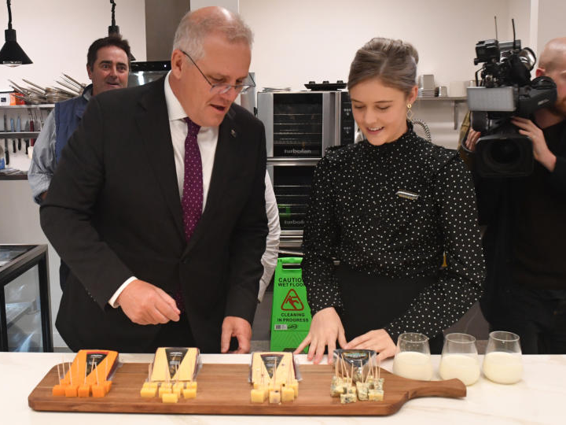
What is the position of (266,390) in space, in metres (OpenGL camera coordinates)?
(-0.03, -0.35, -1.15)

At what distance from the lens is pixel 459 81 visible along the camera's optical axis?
6.52 m

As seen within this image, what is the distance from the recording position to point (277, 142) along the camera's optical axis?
4.22 m

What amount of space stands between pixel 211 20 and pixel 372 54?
15.6 inches

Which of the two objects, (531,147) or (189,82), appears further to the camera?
(531,147)

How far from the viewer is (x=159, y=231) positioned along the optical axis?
60.1 inches

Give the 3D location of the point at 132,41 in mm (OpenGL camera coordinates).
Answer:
(-1901, 2158, -7389)

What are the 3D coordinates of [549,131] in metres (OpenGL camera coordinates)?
(0.89, 0.27, -1.99)

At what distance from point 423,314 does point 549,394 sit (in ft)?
1.04

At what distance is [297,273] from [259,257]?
75.8 inches

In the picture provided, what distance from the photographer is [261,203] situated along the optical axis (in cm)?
172

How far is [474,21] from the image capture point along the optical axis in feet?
21.9

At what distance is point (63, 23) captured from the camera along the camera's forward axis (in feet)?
24.1

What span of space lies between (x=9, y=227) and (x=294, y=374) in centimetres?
359

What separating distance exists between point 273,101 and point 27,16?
4.81 m

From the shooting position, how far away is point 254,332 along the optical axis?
423 cm

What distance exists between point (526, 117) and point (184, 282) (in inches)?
44.9

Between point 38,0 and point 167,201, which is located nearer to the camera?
point 167,201

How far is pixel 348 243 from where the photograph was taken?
5.04 ft

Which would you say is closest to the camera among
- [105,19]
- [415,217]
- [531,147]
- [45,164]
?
[415,217]

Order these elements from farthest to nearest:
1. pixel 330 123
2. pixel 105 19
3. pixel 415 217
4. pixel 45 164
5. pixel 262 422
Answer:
pixel 105 19
pixel 330 123
pixel 45 164
pixel 415 217
pixel 262 422

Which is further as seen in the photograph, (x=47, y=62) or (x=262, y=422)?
(x=47, y=62)

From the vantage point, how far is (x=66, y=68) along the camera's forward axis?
7.40m
